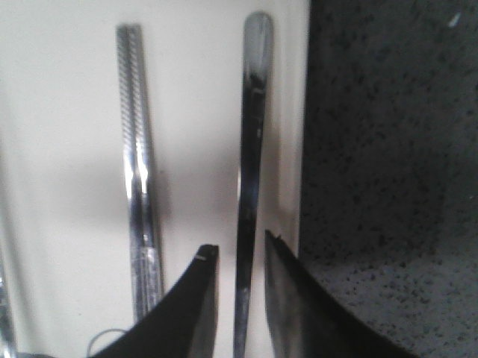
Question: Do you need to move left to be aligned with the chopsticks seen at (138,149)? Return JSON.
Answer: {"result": true}

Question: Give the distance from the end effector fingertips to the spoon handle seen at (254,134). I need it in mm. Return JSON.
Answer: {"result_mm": 47}

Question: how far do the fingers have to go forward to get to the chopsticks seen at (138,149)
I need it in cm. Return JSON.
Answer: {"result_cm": 2.8}

